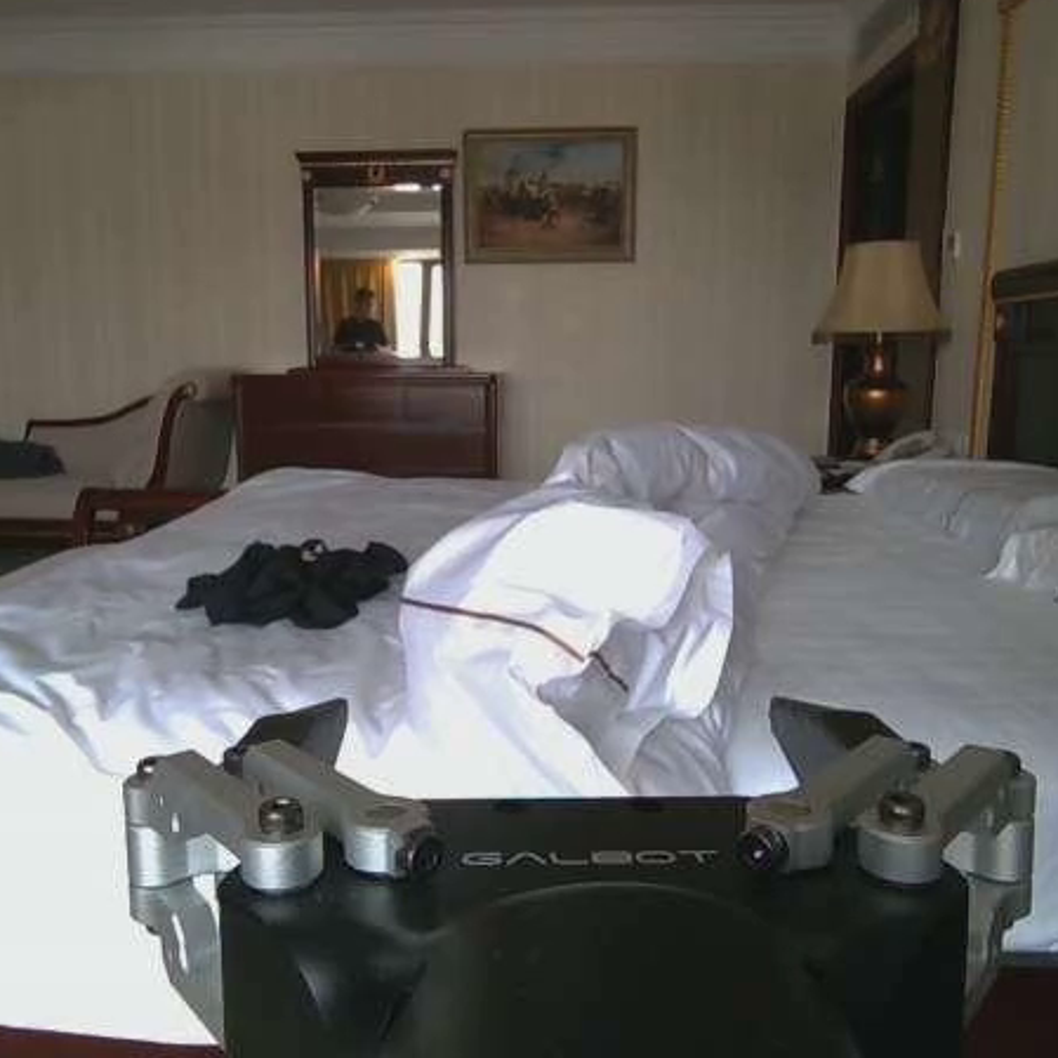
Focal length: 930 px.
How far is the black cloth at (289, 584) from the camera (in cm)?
125.4
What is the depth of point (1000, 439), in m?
2.582
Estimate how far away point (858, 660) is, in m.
1.165
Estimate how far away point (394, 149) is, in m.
4.273
